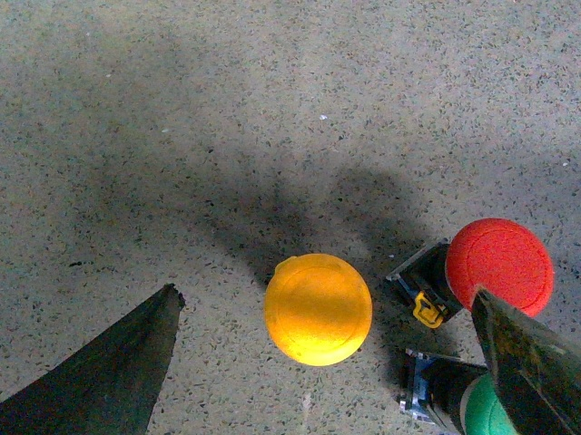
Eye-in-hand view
Does moving the red round cap at pixel [497, 254] a short way to the right in the image take it farther from the yellow button at pixel [318, 301]?
=> Yes.
If the picture were mirrored vertically, on which side of the yellow button at pixel [318, 301] would the red round cap at pixel [497, 254] show up, left or right?
=> Right.
